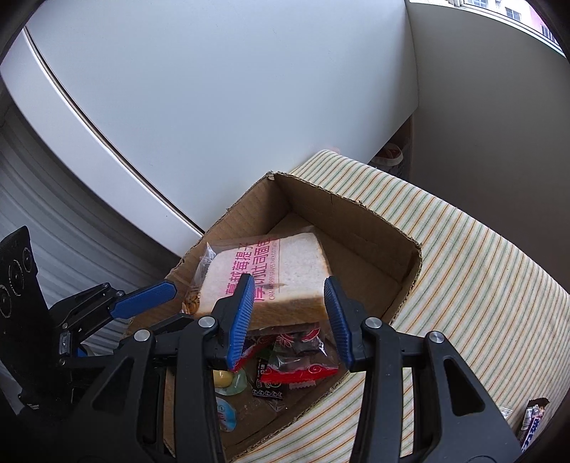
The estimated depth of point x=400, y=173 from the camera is 63 cm.
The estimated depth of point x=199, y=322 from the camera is 7 cm.
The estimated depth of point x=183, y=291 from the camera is 20 cm.
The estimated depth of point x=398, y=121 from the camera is 43 cm.
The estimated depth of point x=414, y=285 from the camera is 16 cm.
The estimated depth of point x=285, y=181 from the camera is 20 cm.
